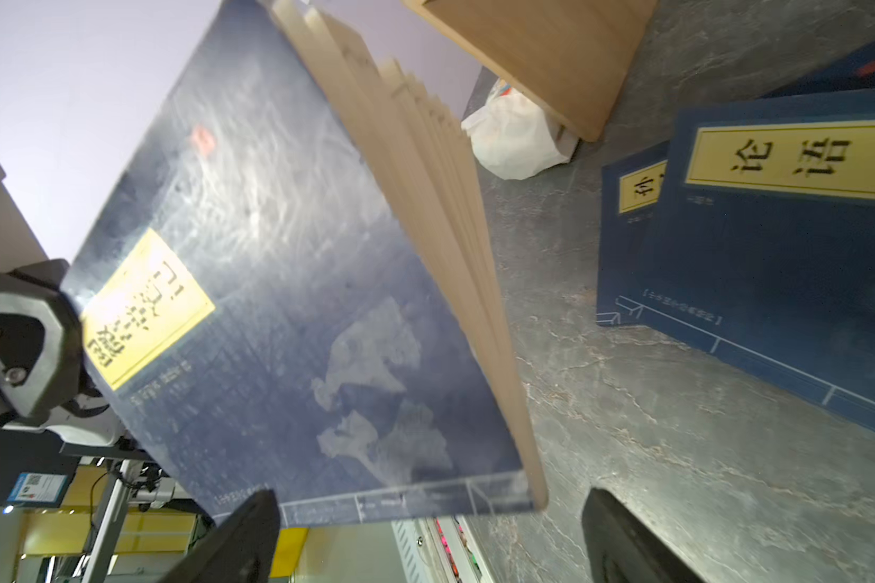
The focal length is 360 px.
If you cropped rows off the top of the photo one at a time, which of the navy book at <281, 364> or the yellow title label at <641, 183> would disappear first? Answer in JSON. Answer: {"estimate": "the yellow title label"}
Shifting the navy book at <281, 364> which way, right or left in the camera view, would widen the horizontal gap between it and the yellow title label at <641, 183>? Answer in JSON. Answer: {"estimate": "left"}
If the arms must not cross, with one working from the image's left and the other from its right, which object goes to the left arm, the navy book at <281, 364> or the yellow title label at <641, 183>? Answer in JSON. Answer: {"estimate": "the navy book"}
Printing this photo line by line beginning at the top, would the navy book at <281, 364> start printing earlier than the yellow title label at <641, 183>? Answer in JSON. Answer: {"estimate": "no"}
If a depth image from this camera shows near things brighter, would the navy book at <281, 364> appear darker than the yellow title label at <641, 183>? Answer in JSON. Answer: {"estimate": "no"}
